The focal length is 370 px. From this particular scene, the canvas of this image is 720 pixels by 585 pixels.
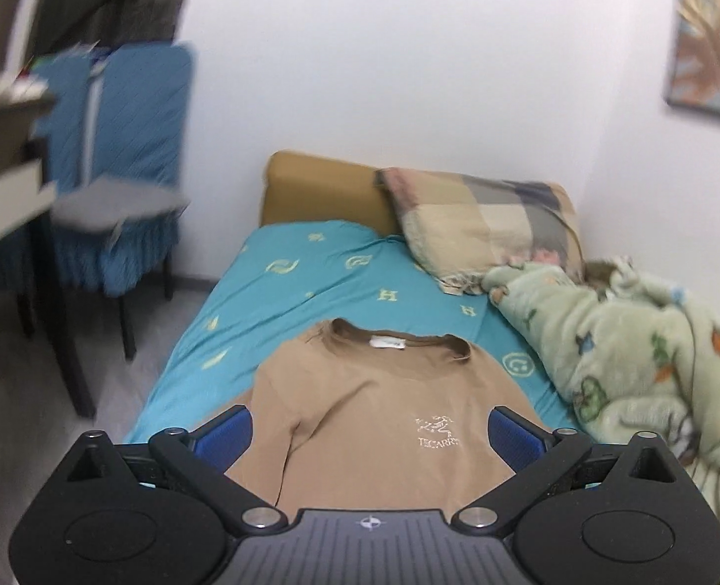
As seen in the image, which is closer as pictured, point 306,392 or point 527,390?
point 306,392

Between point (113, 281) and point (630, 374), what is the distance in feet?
3.611

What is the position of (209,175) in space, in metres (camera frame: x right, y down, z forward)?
(-0.499, -0.395, 1.113)

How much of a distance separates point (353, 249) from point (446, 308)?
0.873 ft

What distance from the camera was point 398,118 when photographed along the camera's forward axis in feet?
3.472

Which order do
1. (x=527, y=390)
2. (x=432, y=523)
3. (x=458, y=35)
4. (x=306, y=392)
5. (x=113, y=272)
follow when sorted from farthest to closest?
(x=458, y=35)
(x=113, y=272)
(x=527, y=390)
(x=306, y=392)
(x=432, y=523)

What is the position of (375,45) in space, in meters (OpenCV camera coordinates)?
(0.042, -0.763, 0.950)

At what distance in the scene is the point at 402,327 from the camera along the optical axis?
627 millimetres

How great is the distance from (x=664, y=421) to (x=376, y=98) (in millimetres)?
1102

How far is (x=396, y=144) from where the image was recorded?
1.094 m

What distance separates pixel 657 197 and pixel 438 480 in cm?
113.7

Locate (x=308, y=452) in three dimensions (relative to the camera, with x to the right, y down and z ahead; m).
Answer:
(-0.051, 0.157, 0.337)

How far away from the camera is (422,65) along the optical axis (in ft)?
3.222

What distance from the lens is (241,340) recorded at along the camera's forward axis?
49.8cm

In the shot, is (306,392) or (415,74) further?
(415,74)

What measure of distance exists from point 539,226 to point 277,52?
953 mm

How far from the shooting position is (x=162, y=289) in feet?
4.123

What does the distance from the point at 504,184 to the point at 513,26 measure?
580mm

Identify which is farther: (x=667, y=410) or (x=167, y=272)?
(x=167, y=272)

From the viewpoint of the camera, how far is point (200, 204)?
115.8 cm

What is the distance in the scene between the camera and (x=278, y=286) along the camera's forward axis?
0.644m

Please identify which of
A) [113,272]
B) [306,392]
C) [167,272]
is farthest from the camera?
[167,272]

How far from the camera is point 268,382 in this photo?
15.73 inches
